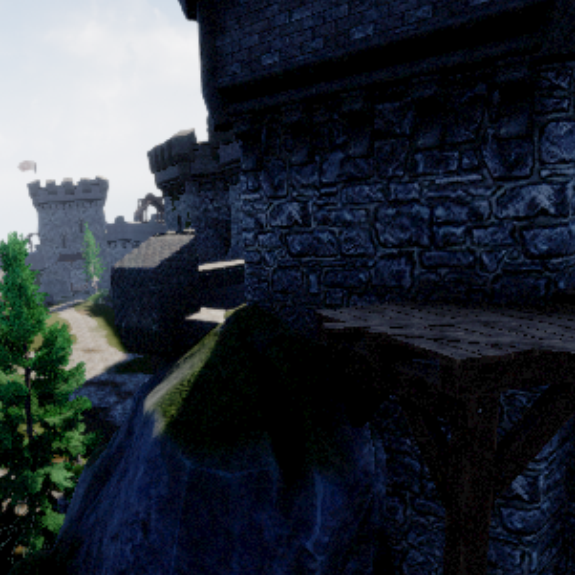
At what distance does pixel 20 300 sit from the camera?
16329 millimetres

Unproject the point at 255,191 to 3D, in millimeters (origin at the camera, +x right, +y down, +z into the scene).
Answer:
(-632, -1539, 10674)

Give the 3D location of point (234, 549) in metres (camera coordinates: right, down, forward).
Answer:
(-0.64, 3.17, 7.04)

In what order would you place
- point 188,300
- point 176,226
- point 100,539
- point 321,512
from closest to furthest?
point 321,512
point 100,539
point 188,300
point 176,226

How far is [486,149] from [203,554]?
607 cm

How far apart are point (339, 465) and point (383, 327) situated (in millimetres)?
1802

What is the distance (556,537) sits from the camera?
944 cm

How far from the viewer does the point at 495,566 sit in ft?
29.0

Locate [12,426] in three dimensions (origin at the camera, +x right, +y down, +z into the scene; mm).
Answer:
(-8085, 4060, 16482)

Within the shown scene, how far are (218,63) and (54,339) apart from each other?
10.5 metres

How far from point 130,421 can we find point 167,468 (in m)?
3.69

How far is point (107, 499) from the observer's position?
31.6 ft

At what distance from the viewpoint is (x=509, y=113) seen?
26.6 ft

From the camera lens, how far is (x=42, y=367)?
16793 millimetres

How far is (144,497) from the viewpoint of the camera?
7.86 meters

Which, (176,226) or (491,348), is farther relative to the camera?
(176,226)

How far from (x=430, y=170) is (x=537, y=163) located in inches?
50.2

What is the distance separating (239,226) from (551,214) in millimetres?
28626

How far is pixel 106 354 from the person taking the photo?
5046cm

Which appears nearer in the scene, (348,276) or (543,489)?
(543,489)

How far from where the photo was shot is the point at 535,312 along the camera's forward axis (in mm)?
7787

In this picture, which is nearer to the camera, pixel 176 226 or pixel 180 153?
pixel 180 153

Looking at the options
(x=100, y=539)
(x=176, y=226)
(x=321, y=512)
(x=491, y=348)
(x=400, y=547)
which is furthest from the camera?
(x=176, y=226)
